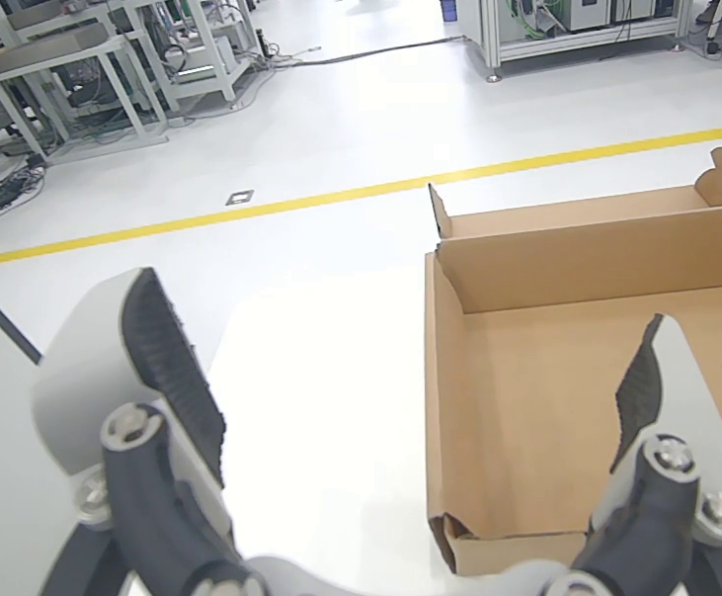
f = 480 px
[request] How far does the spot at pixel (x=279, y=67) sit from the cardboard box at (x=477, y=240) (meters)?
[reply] Around 4.30 metres.
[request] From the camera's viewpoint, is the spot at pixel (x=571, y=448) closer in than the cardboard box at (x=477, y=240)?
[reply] Yes.
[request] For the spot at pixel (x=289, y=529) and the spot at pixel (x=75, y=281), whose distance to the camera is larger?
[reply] The spot at pixel (x=75, y=281).
